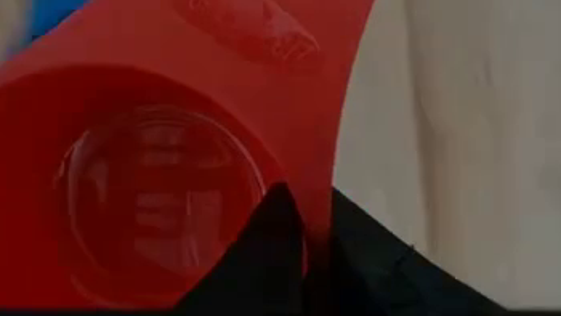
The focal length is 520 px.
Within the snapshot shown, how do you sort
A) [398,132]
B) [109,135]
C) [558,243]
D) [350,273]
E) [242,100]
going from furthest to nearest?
[558,243]
[398,132]
[109,135]
[242,100]
[350,273]

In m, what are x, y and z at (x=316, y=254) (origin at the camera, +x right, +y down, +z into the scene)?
(0.006, 0.016, 0.086)

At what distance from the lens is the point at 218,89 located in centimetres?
10.0

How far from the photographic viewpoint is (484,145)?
0.733 ft

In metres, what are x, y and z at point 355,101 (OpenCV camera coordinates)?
(0.030, -0.023, 0.207)

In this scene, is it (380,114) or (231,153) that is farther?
(380,114)

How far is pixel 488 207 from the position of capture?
0.776 ft

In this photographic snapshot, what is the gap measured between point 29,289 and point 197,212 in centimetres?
4.4

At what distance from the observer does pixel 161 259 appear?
13.8 centimetres

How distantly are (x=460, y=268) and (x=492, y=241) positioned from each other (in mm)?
19

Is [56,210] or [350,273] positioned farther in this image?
[56,210]

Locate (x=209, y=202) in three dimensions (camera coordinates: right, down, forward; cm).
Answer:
(-1.9, 1.1, 13.5)

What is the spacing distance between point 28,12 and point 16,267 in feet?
0.318

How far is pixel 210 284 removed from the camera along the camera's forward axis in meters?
0.065

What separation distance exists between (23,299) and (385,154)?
146 mm

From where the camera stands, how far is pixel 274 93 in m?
0.100

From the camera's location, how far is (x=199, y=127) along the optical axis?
13.0cm

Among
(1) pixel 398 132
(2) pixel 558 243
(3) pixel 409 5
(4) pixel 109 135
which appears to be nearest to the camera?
(4) pixel 109 135

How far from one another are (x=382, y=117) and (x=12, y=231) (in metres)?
0.142

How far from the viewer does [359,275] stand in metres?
0.070

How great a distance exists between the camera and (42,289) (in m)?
0.128

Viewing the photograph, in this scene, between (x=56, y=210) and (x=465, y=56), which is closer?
(x=56, y=210)
